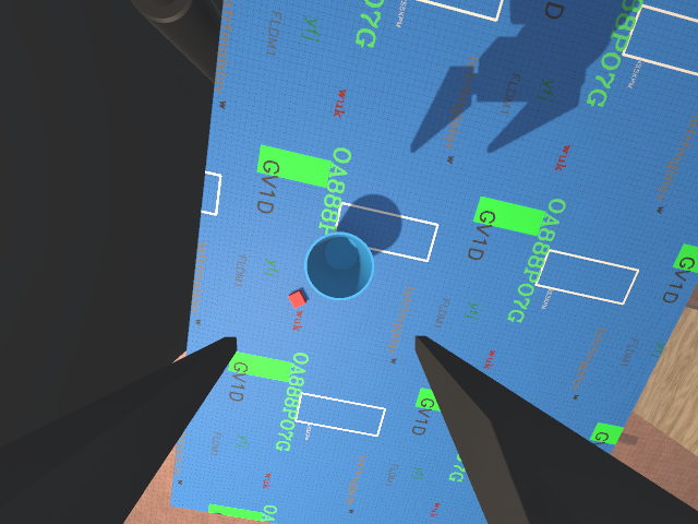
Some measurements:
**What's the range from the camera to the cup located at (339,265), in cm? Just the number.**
41.3

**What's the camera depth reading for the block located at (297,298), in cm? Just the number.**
41.6

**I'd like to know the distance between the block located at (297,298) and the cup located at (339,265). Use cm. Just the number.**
8.8

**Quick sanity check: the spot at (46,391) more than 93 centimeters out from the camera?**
no

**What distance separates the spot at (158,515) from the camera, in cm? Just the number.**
165.9

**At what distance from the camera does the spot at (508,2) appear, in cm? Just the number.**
34.7

